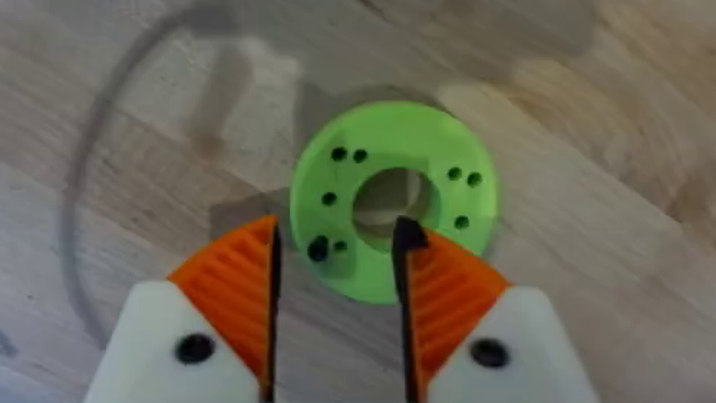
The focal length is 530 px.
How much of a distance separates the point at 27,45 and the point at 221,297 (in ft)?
0.432

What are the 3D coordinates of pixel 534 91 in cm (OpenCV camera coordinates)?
(7.5, -4.7, 23.0)

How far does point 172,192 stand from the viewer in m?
0.223

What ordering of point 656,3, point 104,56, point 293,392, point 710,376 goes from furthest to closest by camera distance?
point 710,376 → point 293,392 → point 656,3 → point 104,56

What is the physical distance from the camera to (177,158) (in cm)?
21.9

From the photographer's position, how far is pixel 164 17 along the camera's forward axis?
0.668ft

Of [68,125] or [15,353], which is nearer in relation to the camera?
[68,125]

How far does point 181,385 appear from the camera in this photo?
127 millimetres

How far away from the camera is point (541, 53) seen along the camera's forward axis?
0.742 feet

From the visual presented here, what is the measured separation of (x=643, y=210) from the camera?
9.97 inches

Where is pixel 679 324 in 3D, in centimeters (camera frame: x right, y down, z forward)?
(16.3, 6.3, 27.4)

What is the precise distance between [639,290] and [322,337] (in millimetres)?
158

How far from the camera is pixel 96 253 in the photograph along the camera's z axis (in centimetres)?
22.6

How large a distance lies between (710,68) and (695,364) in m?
0.153

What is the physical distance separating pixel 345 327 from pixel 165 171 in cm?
11.0

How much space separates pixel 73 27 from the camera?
0.200 metres

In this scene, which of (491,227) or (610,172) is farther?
(610,172)

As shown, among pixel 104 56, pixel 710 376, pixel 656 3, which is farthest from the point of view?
pixel 710 376

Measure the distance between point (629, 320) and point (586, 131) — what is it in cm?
10.3

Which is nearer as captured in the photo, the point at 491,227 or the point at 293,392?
the point at 491,227

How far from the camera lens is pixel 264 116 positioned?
219mm

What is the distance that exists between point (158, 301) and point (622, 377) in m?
0.242

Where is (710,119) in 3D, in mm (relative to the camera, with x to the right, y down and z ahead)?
(158, -37, 244)
